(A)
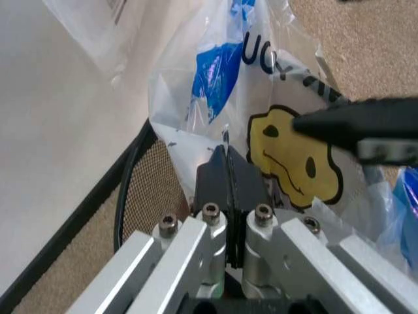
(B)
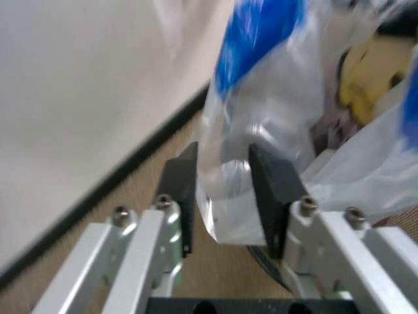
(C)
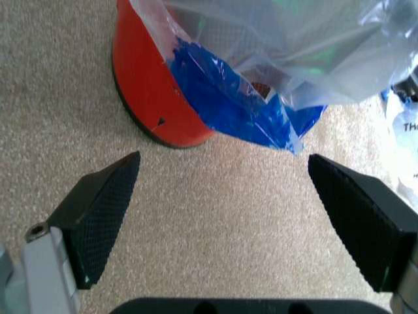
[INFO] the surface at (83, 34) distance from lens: 0.278 m
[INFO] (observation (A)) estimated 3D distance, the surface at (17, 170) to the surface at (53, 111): 0.094 m
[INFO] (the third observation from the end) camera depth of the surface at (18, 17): 0.253 m
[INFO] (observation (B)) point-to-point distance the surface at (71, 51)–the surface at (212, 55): 0.289 m
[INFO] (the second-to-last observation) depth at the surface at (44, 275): 0.495 m
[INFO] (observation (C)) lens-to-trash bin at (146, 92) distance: 0.232 m
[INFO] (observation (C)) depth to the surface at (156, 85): 0.219 m
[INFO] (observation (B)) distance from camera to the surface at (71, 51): 0.323 m
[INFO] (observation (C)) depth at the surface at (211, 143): 0.356 m
